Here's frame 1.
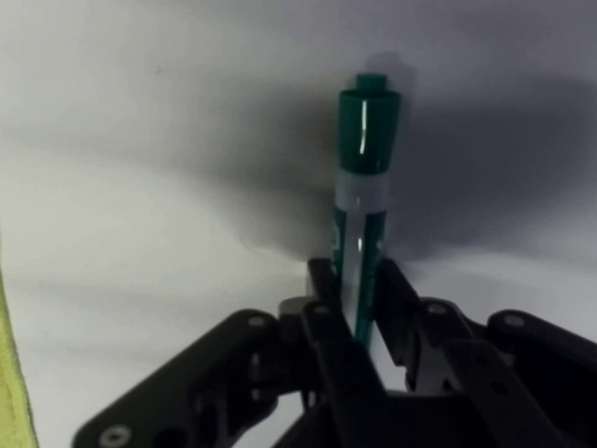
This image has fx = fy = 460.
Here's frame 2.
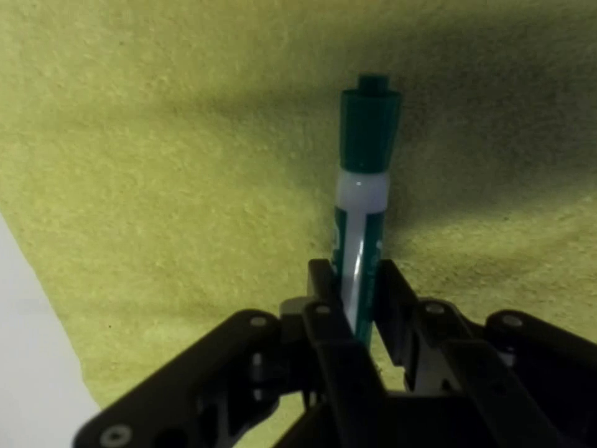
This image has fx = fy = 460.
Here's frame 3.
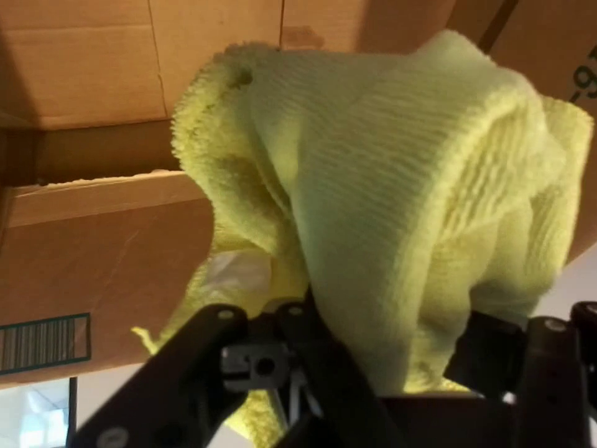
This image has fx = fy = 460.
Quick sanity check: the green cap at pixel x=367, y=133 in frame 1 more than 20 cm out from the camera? no
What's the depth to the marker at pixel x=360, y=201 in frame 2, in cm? I'd estimate 14.9 cm.
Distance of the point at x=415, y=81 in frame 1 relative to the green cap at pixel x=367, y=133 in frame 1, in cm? ~2.5 cm
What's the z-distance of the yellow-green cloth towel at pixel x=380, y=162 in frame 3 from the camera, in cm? It's roughly 10.8 cm from the lens.
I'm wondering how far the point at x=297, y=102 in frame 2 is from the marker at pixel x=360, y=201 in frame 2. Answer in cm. 4.8 cm
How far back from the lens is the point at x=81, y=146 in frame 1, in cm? I'd say 14.6 cm.
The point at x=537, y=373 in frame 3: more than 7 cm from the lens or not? yes
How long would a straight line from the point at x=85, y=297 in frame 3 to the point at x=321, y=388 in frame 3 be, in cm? Around 28.9 cm.
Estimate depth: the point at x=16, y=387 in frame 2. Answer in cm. About 27.5 cm.
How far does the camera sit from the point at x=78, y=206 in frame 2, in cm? The depth is 20.5 cm.
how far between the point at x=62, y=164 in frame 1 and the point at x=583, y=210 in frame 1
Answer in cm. Around 18.3 cm, point to point.
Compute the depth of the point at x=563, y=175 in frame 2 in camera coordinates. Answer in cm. Looks like 16.6 cm.
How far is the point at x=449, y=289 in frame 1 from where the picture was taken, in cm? Estimated at 18.4 cm.
